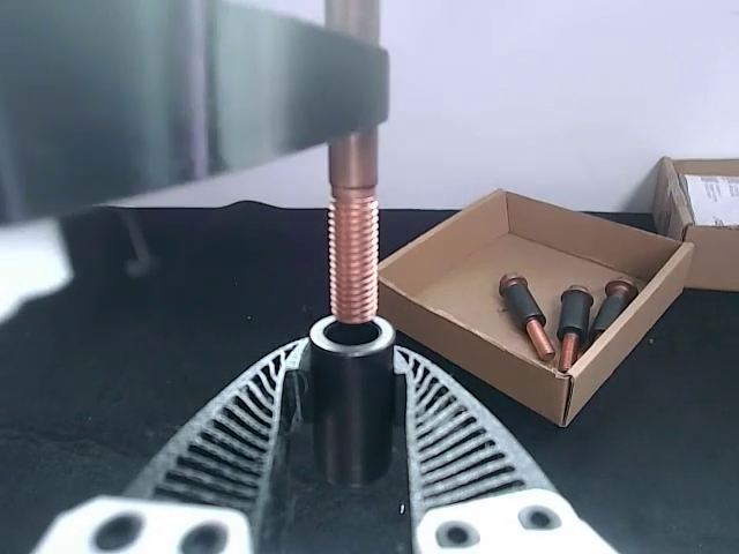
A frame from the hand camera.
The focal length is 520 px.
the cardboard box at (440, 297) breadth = 0.163 meters
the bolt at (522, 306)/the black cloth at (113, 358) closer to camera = the bolt
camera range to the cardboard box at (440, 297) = 0.403 meters
